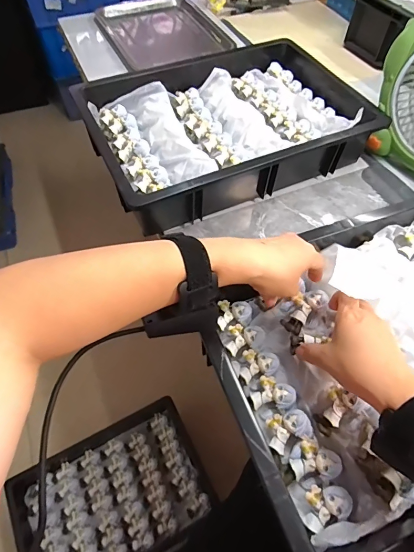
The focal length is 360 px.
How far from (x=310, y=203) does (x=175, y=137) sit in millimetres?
245

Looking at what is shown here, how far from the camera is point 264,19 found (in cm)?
96.8

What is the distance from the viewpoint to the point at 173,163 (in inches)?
22.10

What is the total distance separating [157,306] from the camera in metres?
0.28

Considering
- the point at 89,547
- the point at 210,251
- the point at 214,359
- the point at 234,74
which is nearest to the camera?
the point at 210,251

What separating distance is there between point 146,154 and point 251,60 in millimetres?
325

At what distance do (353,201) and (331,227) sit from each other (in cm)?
18.8

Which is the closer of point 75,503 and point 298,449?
point 298,449

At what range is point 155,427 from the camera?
3.303ft

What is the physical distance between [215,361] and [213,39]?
875mm

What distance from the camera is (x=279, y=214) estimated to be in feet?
1.91

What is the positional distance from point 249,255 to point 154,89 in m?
0.48

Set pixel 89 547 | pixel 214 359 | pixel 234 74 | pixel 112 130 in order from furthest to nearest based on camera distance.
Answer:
pixel 89 547
pixel 234 74
pixel 112 130
pixel 214 359

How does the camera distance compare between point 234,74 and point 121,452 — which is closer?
point 234,74

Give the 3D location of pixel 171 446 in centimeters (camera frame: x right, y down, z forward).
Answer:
(-9.8, 46.3, 97.7)

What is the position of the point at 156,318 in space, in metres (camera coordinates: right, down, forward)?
(-0.045, 0.037, 0.316)

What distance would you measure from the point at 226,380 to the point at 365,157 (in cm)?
52.6

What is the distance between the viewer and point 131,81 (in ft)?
2.10

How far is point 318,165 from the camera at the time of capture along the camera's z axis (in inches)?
23.95

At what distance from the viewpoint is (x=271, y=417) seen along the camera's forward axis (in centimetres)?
39.6

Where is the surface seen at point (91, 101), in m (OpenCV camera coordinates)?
(-0.199, -0.302, 0.621)

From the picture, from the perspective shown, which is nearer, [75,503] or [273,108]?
[273,108]

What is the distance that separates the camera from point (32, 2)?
161.4 cm
